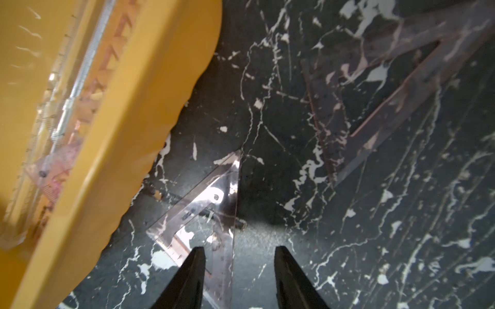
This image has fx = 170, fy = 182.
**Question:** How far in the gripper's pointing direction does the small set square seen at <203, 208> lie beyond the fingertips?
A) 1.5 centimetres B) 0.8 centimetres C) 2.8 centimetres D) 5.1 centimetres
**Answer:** C

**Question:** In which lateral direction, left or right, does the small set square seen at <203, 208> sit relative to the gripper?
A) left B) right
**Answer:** A

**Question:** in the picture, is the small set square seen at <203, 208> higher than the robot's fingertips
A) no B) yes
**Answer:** B

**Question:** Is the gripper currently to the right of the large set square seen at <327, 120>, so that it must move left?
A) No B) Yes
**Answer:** A

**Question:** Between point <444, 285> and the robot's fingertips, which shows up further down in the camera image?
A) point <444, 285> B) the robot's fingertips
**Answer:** A

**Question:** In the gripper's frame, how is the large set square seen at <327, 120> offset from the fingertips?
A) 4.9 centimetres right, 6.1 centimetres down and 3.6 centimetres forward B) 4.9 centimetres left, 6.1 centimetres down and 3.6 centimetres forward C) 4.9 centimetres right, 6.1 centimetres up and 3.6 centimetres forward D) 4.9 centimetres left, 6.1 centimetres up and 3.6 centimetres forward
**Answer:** C

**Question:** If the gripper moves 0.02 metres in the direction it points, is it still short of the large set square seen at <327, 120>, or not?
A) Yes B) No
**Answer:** A

